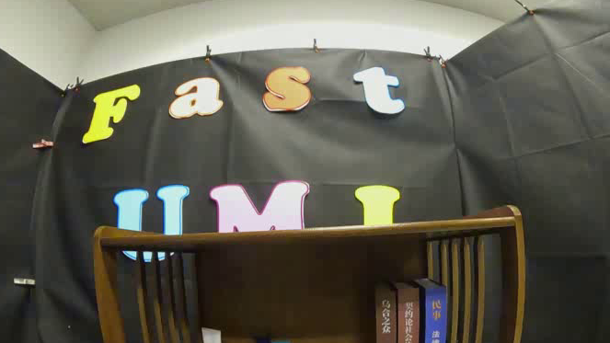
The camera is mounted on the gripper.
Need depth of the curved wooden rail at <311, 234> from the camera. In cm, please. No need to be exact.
31 centimeters, roughly.

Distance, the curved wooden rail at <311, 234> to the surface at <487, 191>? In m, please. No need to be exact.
The distance is about 0.98 meters.

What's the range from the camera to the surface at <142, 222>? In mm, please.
995 millimeters from the camera.

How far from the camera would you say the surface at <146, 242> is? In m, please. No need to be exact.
It's roughly 0.32 meters from the lens.

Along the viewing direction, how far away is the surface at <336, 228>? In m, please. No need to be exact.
Maybe 0.32 meters.

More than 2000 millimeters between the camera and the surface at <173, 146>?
no

